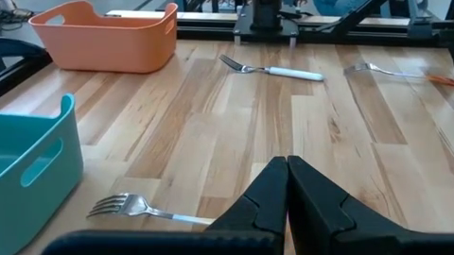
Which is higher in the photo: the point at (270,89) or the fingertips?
The point at (270,89) is higher in the photo.
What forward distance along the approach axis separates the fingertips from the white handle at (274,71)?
Looking down the gripper's axis, the fingertips are behind the white handle at (274,71) by 38.9cm.
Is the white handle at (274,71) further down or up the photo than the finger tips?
In the photo, the white handle at (274,71) appears further up.
